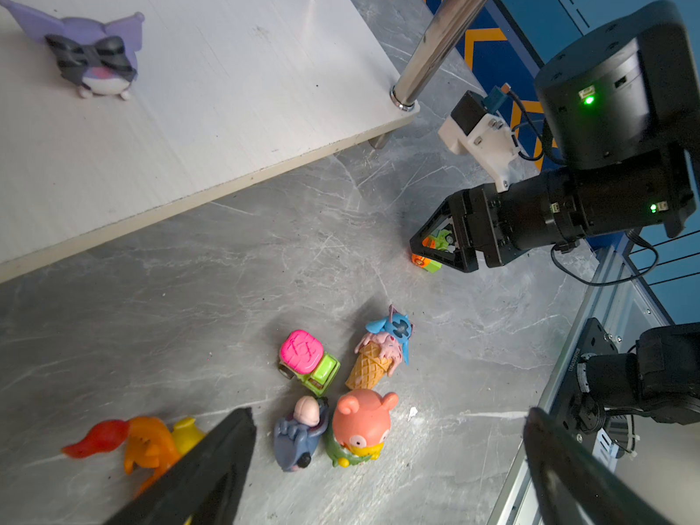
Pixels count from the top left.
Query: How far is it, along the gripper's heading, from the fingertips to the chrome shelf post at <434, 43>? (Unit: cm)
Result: 24.9
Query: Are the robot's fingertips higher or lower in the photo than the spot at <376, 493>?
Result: Higher
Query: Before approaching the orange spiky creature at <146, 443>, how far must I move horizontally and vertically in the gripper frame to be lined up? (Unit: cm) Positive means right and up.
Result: (-12.8, -6.7)
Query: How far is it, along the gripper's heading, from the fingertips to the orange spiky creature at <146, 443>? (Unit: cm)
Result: 4.0
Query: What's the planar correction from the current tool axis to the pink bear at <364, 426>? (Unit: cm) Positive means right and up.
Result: (-1.5, -9.6)
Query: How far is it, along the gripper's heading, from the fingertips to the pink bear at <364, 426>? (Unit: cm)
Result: 6.8
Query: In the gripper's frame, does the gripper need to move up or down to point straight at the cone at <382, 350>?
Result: down
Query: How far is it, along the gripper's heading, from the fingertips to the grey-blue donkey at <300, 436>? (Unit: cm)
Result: 6.6
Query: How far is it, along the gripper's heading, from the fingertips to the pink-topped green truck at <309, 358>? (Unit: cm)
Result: 10.2
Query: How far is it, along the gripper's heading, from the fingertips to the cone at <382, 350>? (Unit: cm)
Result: 12.6
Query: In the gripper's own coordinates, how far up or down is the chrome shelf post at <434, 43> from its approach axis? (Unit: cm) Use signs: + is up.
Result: 12.8
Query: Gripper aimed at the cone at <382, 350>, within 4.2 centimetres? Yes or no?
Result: No
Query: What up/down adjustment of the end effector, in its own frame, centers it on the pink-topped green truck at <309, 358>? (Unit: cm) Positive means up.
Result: -7.3
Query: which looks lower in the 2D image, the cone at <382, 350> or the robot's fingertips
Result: The robot's fingertips
